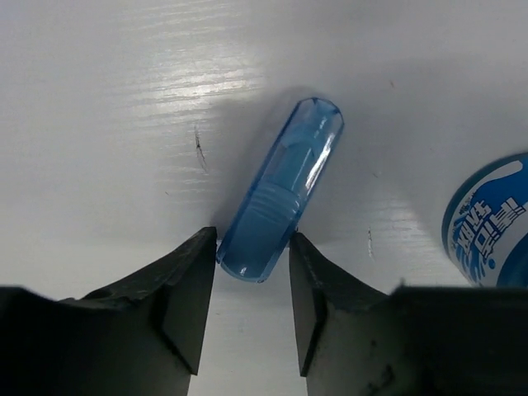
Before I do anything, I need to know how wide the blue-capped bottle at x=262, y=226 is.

about 2.4cm

